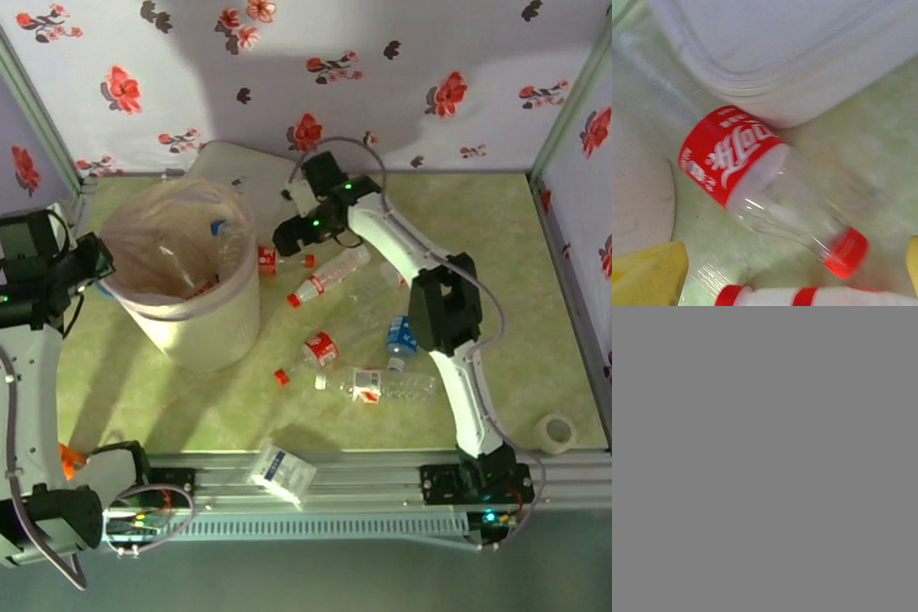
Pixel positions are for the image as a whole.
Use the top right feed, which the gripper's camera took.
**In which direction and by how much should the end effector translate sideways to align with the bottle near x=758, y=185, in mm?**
For the bottle near x=758, y=185: 22 millimeters to the left.

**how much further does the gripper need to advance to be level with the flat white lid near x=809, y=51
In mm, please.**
52 millimeters in the pointing direction.

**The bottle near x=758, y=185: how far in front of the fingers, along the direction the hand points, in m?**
About 0.061 meters, forward only.

